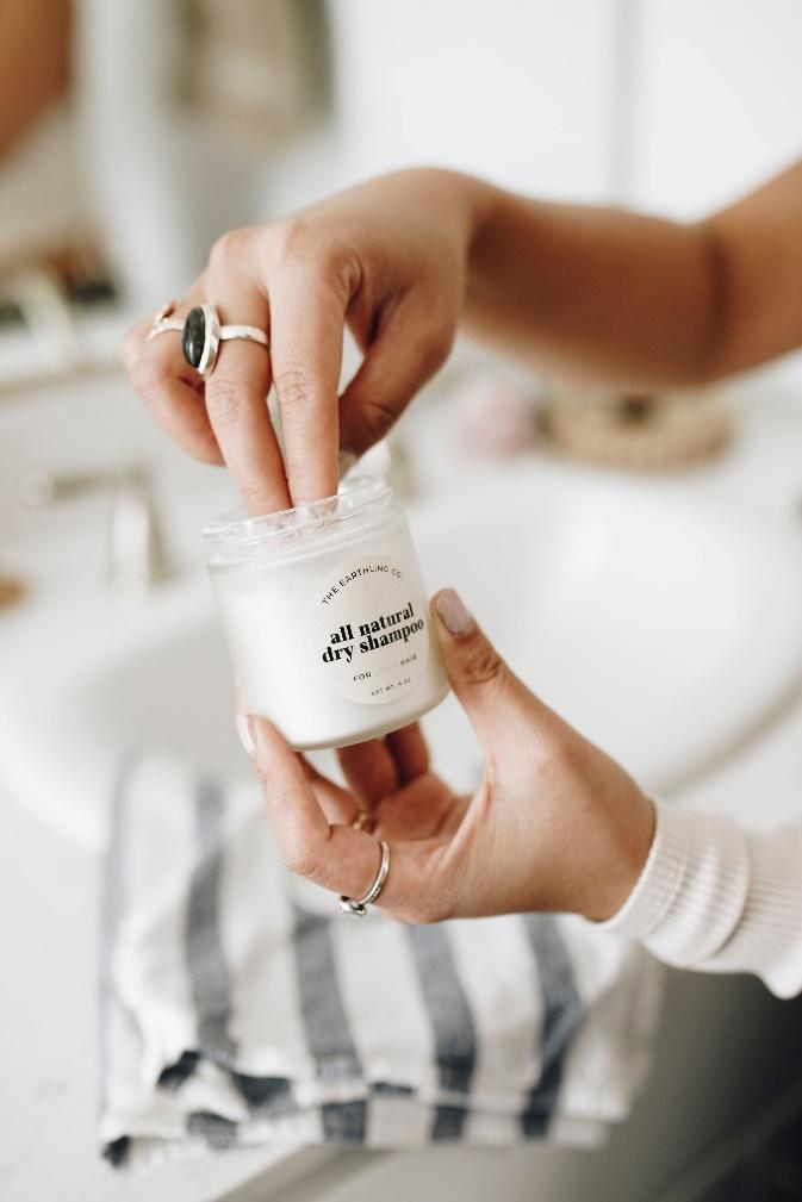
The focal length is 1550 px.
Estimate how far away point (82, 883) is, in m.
0.688
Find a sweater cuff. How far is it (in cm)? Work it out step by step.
Position in the image: (687, 888)
Opposite edges: (659, 958), (716, 815)
Span in the image = sqrt((716 - 659)^2 + (958 - 815)^2) = 154 px
Physical span: about 5.5 cm
Depth = focal length * physical span / span in the image = 1550 * 5.5 / 154 = 55.4 cm
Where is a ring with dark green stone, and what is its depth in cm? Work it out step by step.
Position in the image: (212, 337)
Opposite edges: (181, 342), (263, 330)
Span in the image = sqrt((263 - 181)^2 + (342 - 330)^2) = 83 px
Physical span: about 2.8 cm
Depth = focal length * physical span / span in the image = 1550 * 2.8 / 83 = 52.3 cm
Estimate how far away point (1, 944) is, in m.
0.650
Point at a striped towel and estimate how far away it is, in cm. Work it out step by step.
Position in the image: (336, 1000)
Opposite edges: (105, 942), (644, 1072)
Span in the image = sqrt((644 - 105)^2 + (1072 - 942)^2) = 554 px
Physical span: about 21.7 cm
Depth = focal length * physical span / span in the image = 1550 * 21.7 / 554 = 60.7 cm
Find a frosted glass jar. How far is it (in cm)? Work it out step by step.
Position in the image: (328, 617)
Opposite edges: (290, 511), (372, 737)
Span in the image = sqrt((372 - 290)^2 + (737 - 511)^2) = 240 px
Physical span: about 7.9 cm
Depth = focal length * physical span / span in the image = 1550 * 7.9 / 240 = 51.0 cm
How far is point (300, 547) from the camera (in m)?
0.498
